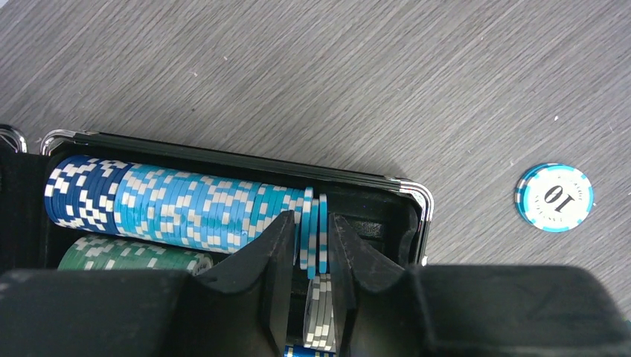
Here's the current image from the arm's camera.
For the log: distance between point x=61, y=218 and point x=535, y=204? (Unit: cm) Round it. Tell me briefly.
The distance separating point x=61, y=218 and point x=535, y=204 is roughly 26 cm.
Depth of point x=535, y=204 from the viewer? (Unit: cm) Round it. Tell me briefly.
The z-distance from the camera to point x=535, y=204 is 19 cm.
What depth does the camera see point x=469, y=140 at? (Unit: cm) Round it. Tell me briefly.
The estimated depth of point x=469, y=140 from the camera is 19 cm.
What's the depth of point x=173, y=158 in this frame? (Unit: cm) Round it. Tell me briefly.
Point x=173, y=158 lies at roughly 17 cm from the camera.
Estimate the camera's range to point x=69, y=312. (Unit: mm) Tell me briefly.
Point x=69, y=312 appears at a camera distance of 31 mm.
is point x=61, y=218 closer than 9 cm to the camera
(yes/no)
No.
